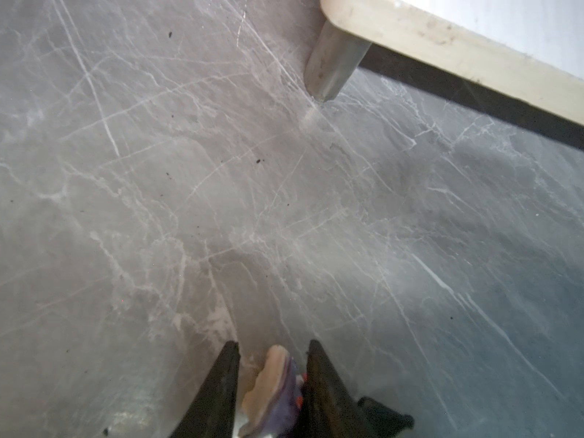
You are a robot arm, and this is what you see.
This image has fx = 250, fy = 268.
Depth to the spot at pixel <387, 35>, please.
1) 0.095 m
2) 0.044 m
1
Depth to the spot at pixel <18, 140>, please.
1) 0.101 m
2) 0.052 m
1
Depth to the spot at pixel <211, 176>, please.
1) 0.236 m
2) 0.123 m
2
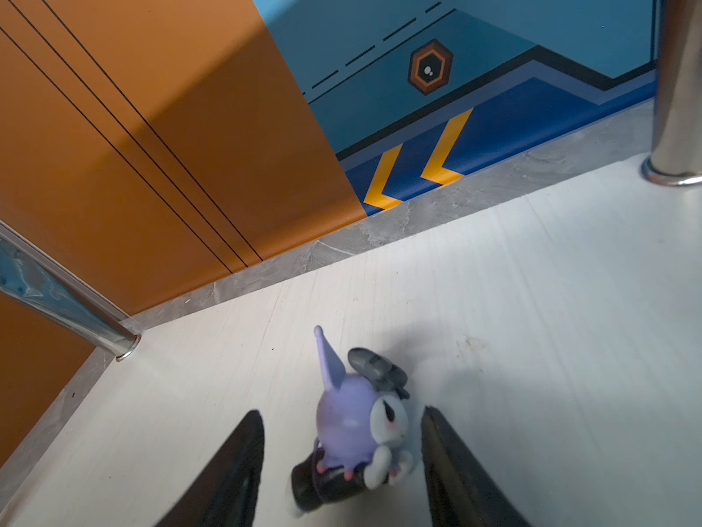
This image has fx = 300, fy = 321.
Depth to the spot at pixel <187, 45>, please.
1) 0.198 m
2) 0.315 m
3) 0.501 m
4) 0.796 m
2
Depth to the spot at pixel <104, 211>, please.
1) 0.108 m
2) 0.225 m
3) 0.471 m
3
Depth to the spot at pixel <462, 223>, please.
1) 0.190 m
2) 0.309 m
1
